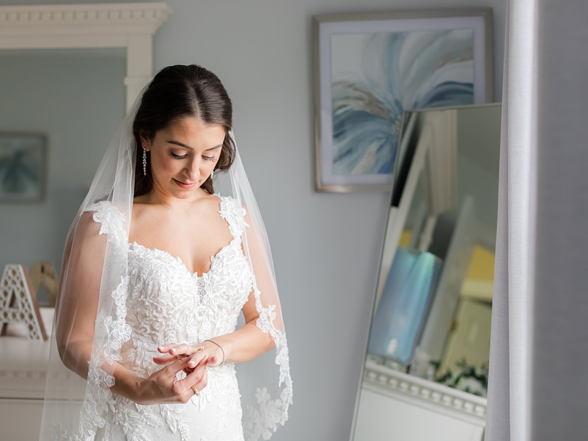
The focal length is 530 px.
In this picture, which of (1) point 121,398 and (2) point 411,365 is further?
(2) point 411,365

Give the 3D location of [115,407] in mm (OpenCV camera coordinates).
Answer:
(-482, 504, 1442)

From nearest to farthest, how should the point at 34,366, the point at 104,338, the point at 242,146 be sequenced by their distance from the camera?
the point at 104,338 → the point at 34,366 → the point at 242,146

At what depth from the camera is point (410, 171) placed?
220 cm

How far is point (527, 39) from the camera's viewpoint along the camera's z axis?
2.11 ft

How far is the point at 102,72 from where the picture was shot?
2323 millimetres

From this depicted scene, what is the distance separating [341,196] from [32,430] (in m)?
1.51

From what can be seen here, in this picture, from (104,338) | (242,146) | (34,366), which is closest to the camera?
(104,338)

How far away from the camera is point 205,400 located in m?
1.48

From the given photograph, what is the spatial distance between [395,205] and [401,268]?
26cm

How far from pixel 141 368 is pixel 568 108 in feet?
4.41

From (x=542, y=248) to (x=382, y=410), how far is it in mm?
1978

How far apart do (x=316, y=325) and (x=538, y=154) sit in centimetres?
207

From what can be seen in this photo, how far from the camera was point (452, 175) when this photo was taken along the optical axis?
213 cm

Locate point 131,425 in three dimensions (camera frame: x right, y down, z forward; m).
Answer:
(-0.43, 0.55, 1.43)

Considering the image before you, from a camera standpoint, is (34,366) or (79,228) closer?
(79,228)

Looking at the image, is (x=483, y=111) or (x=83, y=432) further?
(x=483, y=111)

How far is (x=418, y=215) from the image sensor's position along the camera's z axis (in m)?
2.18

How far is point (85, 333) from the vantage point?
1423 mm

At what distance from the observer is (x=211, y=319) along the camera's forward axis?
1.50 metres

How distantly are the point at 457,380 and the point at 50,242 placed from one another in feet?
5.94

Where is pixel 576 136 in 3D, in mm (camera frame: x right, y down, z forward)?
(171, -51, 325)

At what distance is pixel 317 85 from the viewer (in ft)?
7.46
